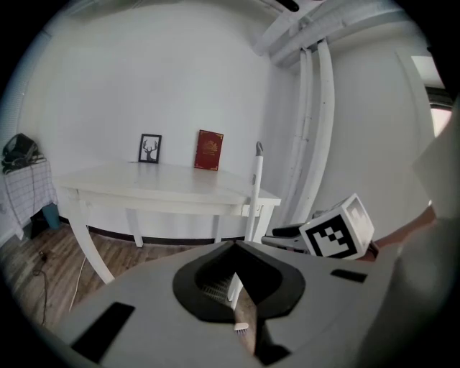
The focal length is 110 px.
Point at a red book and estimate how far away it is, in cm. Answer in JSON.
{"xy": [210, 151], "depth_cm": 73.6}
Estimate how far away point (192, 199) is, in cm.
24.7
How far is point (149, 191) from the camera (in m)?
0.209
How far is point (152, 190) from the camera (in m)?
0.210
